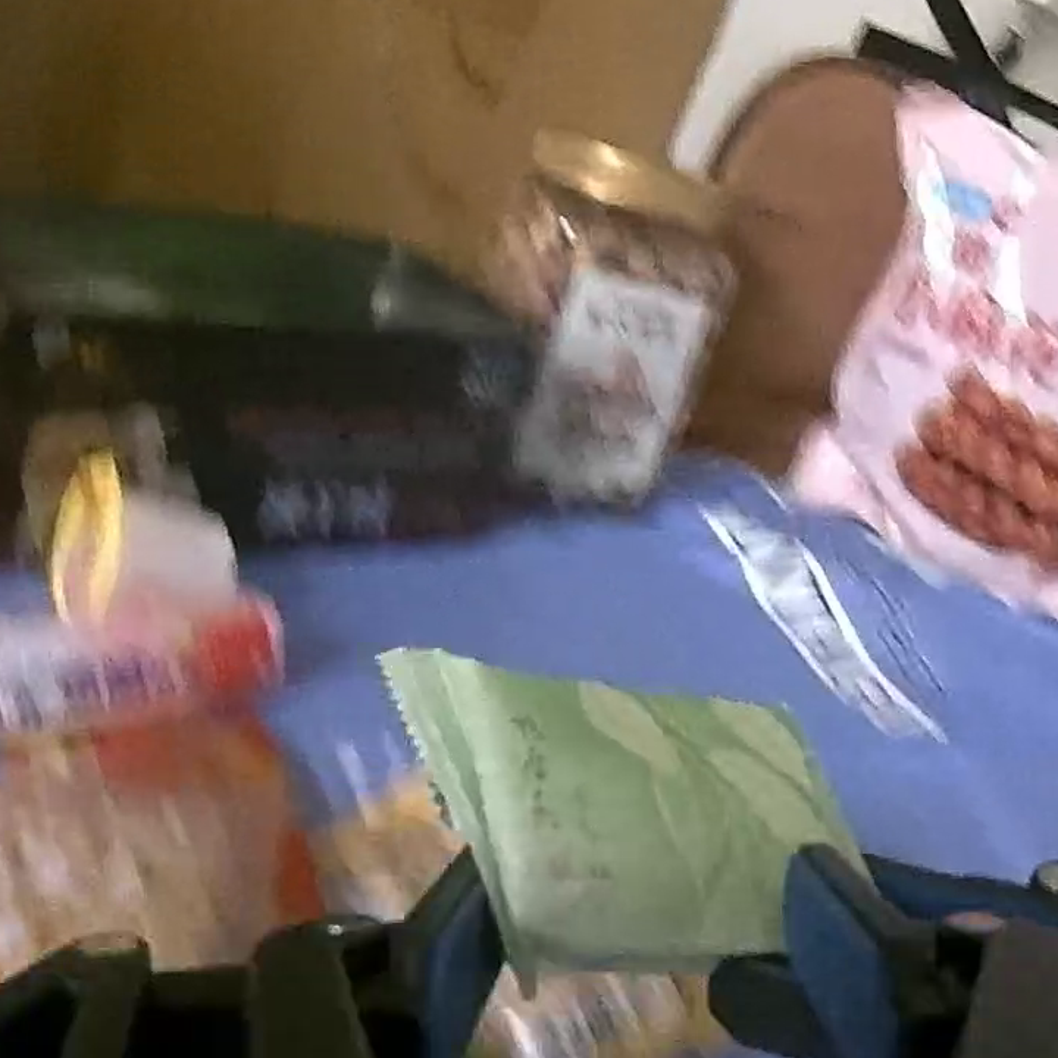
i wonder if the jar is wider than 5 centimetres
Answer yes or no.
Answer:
Yes
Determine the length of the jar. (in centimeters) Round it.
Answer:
14 centimetres
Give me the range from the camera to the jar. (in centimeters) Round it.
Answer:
42 centimetres
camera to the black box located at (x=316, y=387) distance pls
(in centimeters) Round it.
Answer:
32 centimetres
